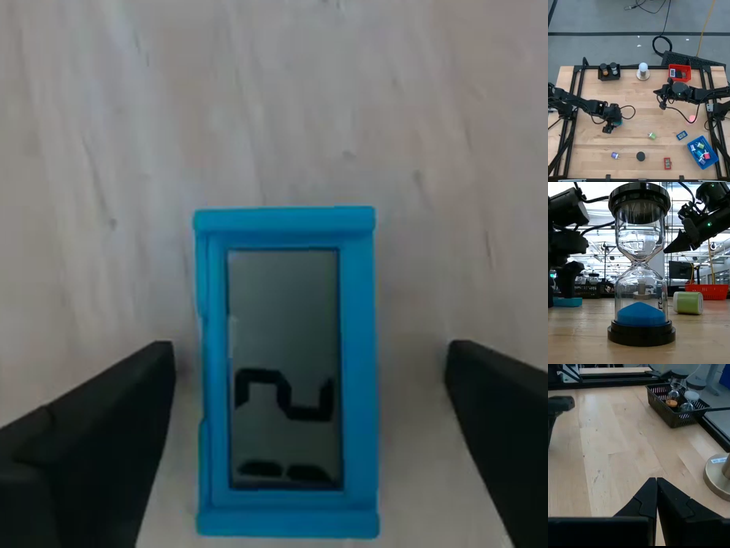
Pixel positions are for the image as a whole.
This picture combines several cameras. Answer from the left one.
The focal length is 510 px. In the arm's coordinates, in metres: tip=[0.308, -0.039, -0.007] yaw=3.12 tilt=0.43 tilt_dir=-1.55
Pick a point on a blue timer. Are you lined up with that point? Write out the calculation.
Blue timer: pixel (285, 371)
Going straight down, the gripper lands at: (309, 357)
Error right in the picture ≈ -0.005 m
Error up in the picture ≈ -0.001 m
Picture right, in the arm's axes = (cos(yaw), sin(yaw)) = (cos(3.12), sin(3.12)) = (-1.000, 0.022)
Picture up, in the arm's axes = (-sin(yaw), cos(yaw)) = (-0.022, -1.000)
Move = error right × picture right + error up × picture up = -0.005 × (-1.000, 0.022) + (-0.001) × (-0.022, -1.000) = (0.005, 0.001) m
Target = tip + move = (0.308, -0.039) + (0.005, 0.001) = (0.313, -0.038) m
Distance to move = √(0.005² + 0.001²) = 0.005 m
Lined up (within 0.02 m)? 0.005 < 0.02, so yes
